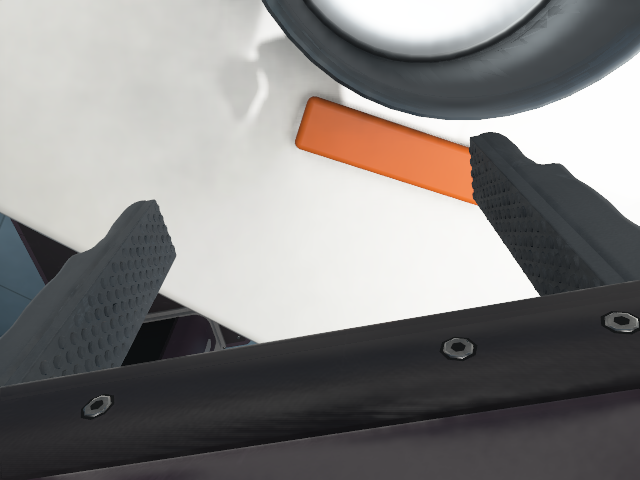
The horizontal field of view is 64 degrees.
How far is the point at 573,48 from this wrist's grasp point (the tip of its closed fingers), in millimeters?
113

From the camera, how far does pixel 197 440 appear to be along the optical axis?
0.063 meters

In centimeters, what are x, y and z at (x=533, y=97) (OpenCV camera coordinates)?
(7.5, -5.0, 18.1)

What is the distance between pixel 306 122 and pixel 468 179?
0.313 feet

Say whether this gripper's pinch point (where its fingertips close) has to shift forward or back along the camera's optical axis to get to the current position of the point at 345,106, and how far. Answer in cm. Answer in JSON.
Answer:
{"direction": "forward", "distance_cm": 8.8}

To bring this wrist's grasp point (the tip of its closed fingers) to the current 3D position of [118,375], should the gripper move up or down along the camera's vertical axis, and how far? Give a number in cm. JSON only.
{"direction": "down", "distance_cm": 3.5}

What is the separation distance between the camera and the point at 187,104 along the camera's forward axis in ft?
0.911

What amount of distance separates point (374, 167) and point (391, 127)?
0.078 feet

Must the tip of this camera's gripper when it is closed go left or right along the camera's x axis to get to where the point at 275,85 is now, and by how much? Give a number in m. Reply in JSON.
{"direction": "left", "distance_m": 0.022}

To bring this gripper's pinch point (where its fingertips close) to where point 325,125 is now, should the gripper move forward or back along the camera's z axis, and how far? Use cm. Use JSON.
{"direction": "forward", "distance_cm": 9.0}

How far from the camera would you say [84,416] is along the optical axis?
71mm

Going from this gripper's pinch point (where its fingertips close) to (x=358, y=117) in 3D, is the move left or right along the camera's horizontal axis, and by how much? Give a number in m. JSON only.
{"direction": "right", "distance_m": 0.022}

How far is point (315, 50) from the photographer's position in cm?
17.3

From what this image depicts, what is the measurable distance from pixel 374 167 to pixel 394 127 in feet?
0.079

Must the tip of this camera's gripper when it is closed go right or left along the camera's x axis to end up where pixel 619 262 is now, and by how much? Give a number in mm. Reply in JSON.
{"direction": "right", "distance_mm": 56}

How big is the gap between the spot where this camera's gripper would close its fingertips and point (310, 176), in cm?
11.3

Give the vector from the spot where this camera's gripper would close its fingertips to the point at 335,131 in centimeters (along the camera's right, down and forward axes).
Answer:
(1.0, -4.3, 9.1)

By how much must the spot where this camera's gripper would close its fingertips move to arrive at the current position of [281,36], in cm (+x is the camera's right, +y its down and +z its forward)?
(-1.8, -8.8, 7.7)

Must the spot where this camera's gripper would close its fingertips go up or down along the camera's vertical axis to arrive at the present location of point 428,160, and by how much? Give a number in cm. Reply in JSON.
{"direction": "up", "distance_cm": 2.9}

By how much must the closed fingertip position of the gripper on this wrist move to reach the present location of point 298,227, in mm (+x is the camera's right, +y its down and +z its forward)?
(-11, 7, 126)
